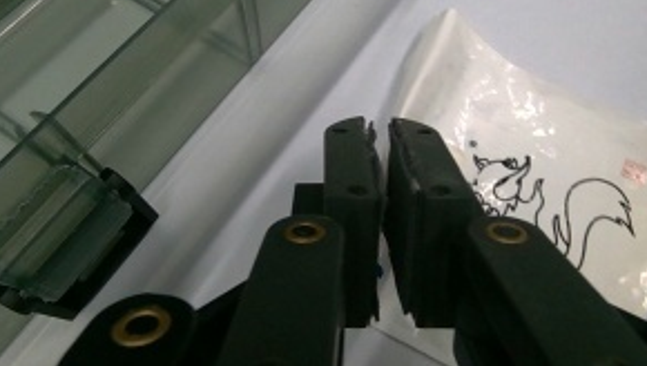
Does the surface at 420,259 lie farther from the camera than the surface at 534,16? (Y/N) -> N
Need depth of the surface at 632,47 from the camera. Use cm. Round it. Reply in plain English. -> Somewhere near 13 cm.
How much distance lies between the surface at 458,3 and the surface at 534,16, point to point in cm? Round it. Reply in plain English. -> Estimated: 2 cm.
